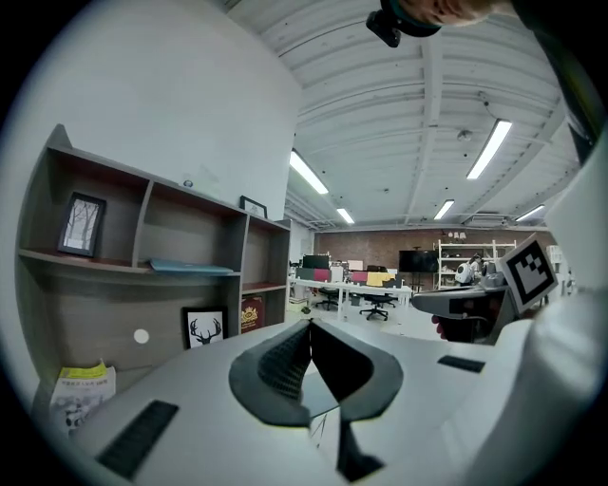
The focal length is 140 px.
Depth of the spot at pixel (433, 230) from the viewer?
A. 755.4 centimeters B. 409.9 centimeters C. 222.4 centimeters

B

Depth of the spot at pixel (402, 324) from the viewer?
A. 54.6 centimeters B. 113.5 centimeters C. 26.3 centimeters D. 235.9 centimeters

D

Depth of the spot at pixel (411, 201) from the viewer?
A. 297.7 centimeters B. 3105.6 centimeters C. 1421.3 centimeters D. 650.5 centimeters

A

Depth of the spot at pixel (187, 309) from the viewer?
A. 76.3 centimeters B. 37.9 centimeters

B

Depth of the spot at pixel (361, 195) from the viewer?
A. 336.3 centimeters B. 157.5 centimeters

A

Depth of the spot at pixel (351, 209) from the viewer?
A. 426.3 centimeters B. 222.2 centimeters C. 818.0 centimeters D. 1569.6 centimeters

A

